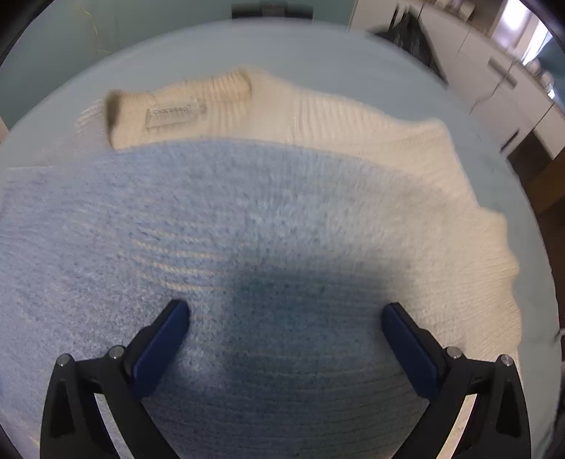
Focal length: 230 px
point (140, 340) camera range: 7.1 centimetres.
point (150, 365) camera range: 6.6 centimetres.
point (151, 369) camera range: 6.6 centimetres.
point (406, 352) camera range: 8.3 centimetres.
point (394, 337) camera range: 9.7 centimetres.
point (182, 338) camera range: 9.7 centimetres.
